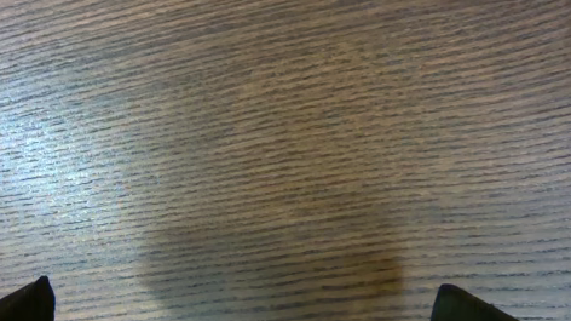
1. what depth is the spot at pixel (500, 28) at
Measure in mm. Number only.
109
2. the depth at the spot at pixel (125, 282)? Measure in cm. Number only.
11.7
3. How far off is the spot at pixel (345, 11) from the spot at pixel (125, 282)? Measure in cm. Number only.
10.3
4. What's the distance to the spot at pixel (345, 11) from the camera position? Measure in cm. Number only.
11.0
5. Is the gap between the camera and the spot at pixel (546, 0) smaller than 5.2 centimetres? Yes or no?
No
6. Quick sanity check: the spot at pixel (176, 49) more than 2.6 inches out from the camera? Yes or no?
Yes
